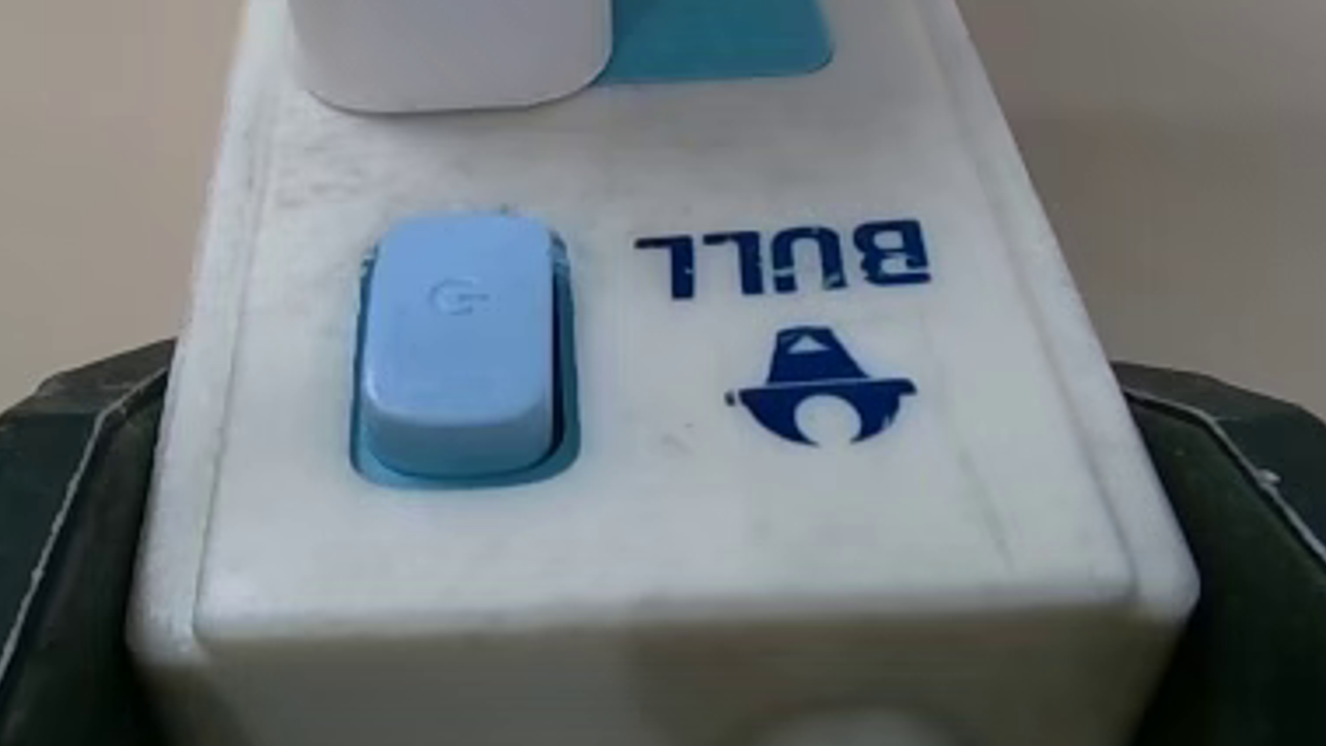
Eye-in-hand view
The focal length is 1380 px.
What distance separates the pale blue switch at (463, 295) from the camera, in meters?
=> 0.078 m.
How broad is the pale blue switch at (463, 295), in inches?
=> 0.4 in.
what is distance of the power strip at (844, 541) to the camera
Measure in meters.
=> 0.069 m.
